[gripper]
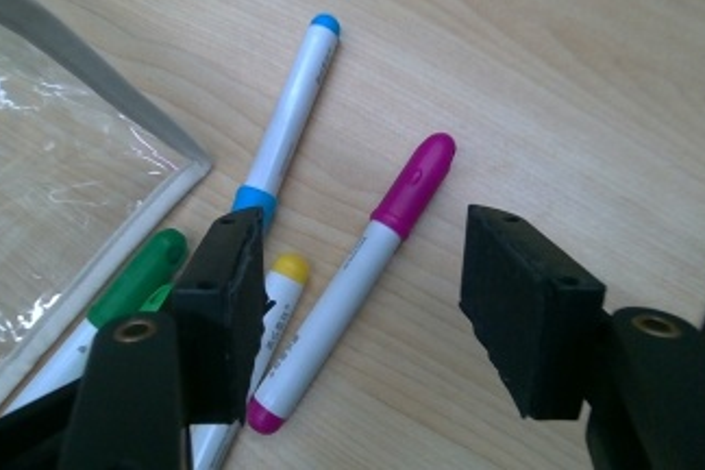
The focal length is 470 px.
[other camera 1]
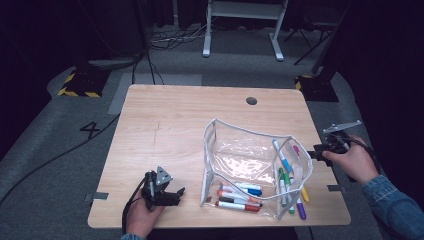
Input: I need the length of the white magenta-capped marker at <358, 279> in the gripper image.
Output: 13.7 centimeters
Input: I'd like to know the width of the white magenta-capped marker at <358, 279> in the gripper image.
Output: 1.3 centimeters
